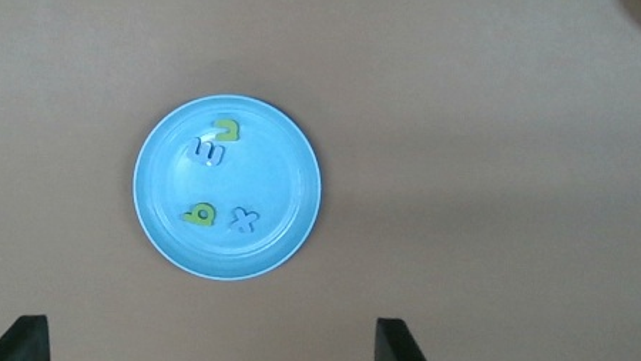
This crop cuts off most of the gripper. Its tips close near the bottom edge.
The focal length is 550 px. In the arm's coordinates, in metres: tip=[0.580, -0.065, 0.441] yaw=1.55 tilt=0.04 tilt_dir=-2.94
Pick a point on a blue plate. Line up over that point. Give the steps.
Blue plate: at (228, 180)
Where the gripper would land: (241, 175)
Error right in the image ≈ -0.014 m
Error up in the image ≈ -0.005 m
Image right, in the arm's axes = (cos(yaw), sin(yaw)) = (cos(1.55), sin(1.55)) = (0.021, 1.000)
Image up, in the arm's axes = (-sin(yaw), cos(yaw)) = (-1.000, 0.021)
Move = error right × image right + error up × image up = -0.014 × (0.021, 1.000) + (-0.005) × (-1.000, 0.021) = (0.005, -0.014) m
Goal = tip + move = (0.580, -0.065) + (0.005, -0.014) = (0.585, -0.079) m
Length of the move = √(0.005² + (-0.014)²) = 0.015 m
Lined up before the move (within 0.02 m)? 0.015 < 0.02, so yes
